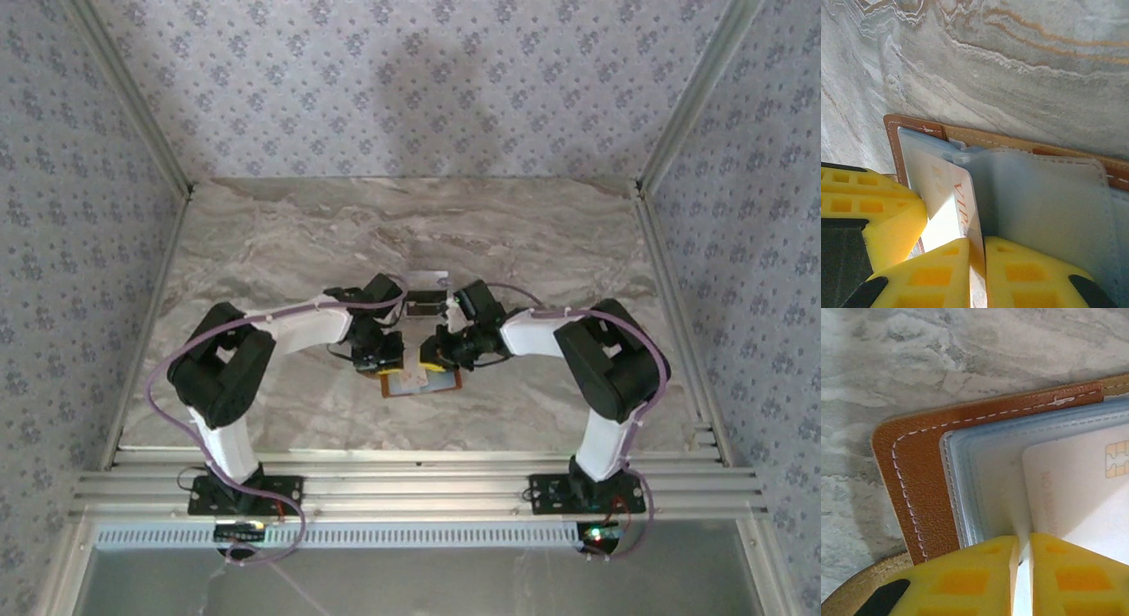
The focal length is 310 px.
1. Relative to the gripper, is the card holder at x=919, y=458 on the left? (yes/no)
Yes.
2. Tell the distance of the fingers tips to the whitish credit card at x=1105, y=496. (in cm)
3 cm.
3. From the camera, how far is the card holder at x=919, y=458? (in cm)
7 cm.
